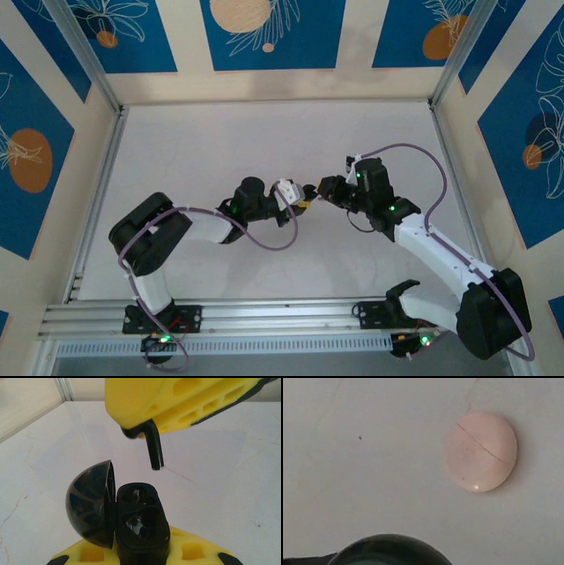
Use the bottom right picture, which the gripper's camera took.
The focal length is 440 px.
The true width of the pale pink round disc at pixel x=481, y=451 is 4.6 cm.
Relative to the camera, the pale pink round disc at pixel x=481, y=451 sits at a depth of 25.4 cm.
